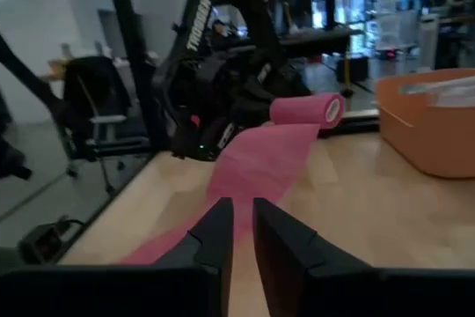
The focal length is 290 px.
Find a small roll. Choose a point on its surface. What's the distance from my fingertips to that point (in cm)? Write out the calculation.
Where the fingertips would meet: at (242, 208), depth ≈ 10.9 cm
Small roll: at (318, 109), depth ≈ 33.2 cm
Forward = object depth - fingertip depth = 33.2 - 10.9 = 22.3 cm
Right of the fingertips ≈ 11.1 cm
Down from the fingertips ≈ -7.7 cm
Distance = sqrt(forward^2 + right^2 + down^2) = sqrt(22.3^2 + 11.1^2 + (-7.7)^2) = 26.1 cm
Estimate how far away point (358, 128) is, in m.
0.670
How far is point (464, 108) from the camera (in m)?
0.378
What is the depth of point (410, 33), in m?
3.322
